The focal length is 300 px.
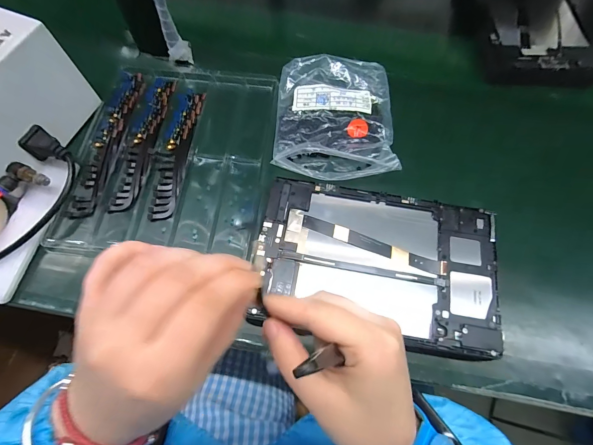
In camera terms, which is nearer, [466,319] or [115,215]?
[466,319]

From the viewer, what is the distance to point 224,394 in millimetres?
422

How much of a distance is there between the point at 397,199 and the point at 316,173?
9.8 cm

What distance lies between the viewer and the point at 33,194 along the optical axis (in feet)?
1.121

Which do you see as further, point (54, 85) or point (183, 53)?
point (183, 53)

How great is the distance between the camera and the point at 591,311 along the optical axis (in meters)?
0.309

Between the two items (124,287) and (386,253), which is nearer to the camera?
(124,287)

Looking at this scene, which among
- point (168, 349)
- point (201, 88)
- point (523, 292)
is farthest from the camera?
point (201, 88)

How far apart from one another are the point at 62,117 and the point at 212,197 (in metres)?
0.200

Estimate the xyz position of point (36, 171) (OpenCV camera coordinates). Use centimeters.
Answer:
(-27.9, -5.4, 33.2)

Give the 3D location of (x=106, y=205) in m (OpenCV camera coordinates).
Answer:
(-0.211, -0.019, 0.341)

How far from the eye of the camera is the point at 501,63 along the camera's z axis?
436 mm

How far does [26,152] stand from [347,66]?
0.385 meters

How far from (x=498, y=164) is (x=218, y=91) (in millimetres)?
378

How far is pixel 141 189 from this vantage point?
34.7cm

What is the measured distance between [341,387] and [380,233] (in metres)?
0.187

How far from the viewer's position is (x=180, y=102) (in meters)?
0.405

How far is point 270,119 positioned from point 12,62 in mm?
256

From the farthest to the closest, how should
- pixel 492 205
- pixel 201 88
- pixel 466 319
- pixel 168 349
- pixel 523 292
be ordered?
pixel 201 88 > pixel 492 205 > pixel 523 292 > pixel 466 319 > pixel 168 349

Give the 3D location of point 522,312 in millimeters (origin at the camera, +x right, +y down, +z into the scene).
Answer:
(234, 93, 305)

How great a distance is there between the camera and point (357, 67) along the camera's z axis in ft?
1.334

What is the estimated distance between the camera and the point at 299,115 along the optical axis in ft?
1.263

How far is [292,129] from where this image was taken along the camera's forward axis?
382mm
